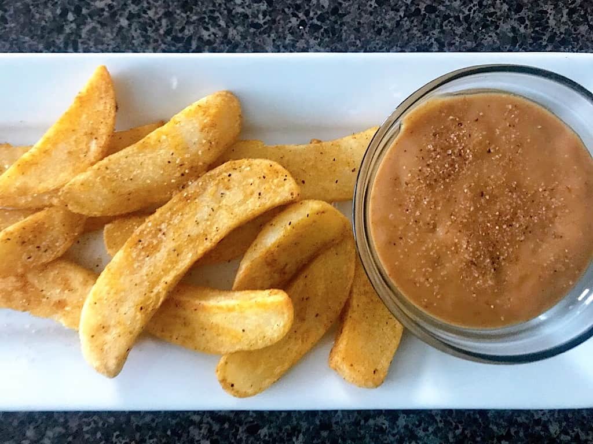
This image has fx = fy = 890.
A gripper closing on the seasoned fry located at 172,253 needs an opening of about 2cm.
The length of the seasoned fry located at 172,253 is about 8cm.
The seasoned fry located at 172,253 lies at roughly 27cm from the camera.
